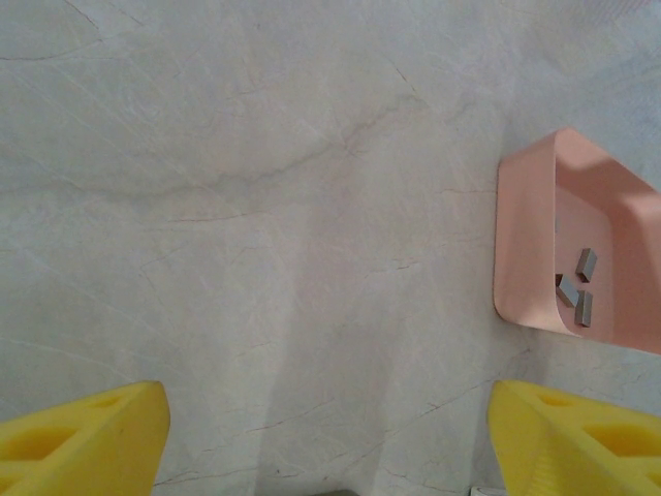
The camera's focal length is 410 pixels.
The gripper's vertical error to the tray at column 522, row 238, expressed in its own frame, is 31 mm down.
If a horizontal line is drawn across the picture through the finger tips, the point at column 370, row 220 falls above it.
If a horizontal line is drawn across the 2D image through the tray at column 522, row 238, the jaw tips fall below it.
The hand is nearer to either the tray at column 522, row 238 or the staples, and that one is the tray.
